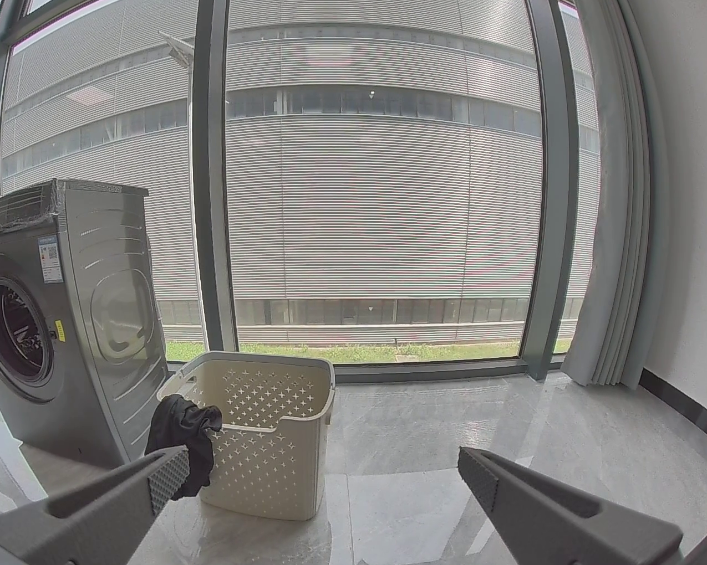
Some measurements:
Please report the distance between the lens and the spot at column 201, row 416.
470 mm

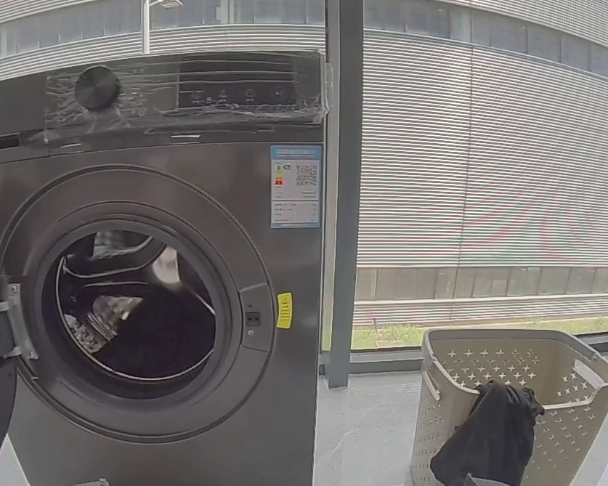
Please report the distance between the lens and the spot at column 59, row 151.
458 mm

